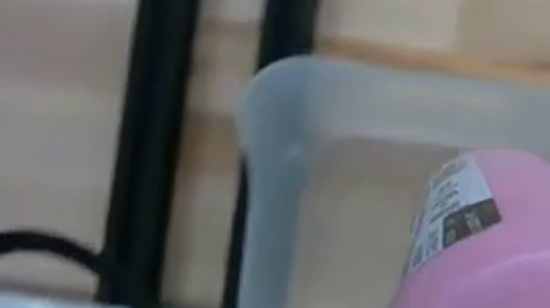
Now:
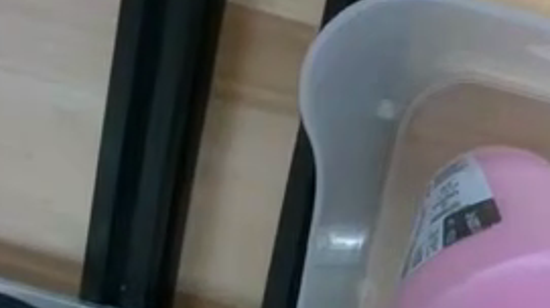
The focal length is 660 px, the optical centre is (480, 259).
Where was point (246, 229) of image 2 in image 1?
[208, 253]
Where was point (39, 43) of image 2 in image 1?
[62, 147]
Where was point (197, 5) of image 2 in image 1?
[171, 108]
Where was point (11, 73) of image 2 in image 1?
[42, 168]
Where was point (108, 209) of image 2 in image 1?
[113, 244]
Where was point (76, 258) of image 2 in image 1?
[86, 289]
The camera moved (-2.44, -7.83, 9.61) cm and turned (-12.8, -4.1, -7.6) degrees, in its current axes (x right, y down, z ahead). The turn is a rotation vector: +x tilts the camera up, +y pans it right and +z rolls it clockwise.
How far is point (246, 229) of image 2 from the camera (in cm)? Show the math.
In image 1: (208, 253)
Lens distortion: small
Without the rotation = (208, 253) rotated by (12.8, 4.1, 7.6) degrees = (267, 72)
Shift in y = 72 - 229 = -157 px
Pixels from centre = 72 - 259 = -187 px
Depth = (focal length * move down - pixels from centre * move ahead) / shift = (660 * (-7.83) - (-187) * 9.61) / (-157) = (-5167.8 - (-1797.07)) / (-157) = -3370.73 / (-157) = 21.5 cm
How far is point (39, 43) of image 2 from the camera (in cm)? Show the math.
In image 1: (62, 147)
Lens distortion: too large to triangulate
Estimated depth: about 20.4 cm
